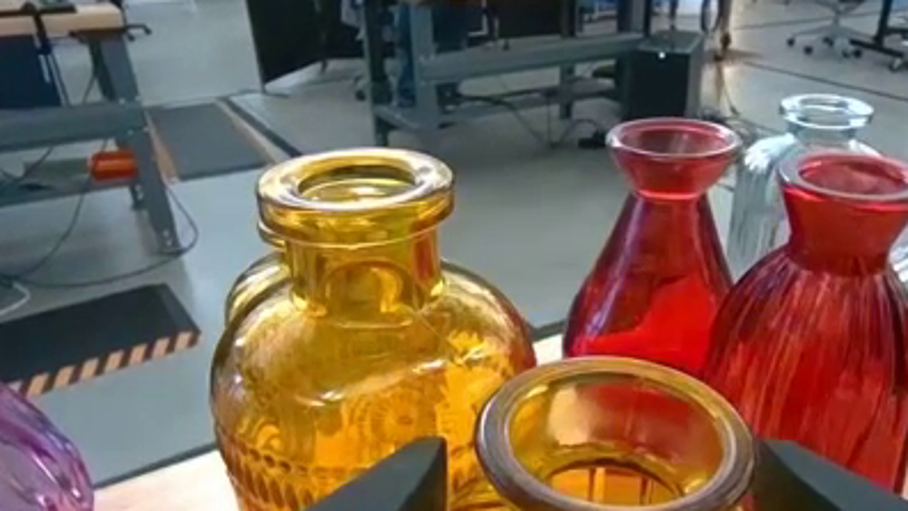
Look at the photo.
[request] Of the pink vase at pixel (3,475) and the red vase at pixel (812,365), which one is closer to the gripper's fingertips? Format: JSON
[reply] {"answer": "red vase"}
[request] As seen in the frame, should the yellow vase at pixel (370,349) be carried up or down to reach the pink vase at pixel (3,475)? Format: JSON
[reply] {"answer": "down"}
[request] In comparison with the red vase at pixel (812,365), is the yellow vase at pixel (370,349) positioned left or right in the photo? Format: JSON
[reply] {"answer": "left"}
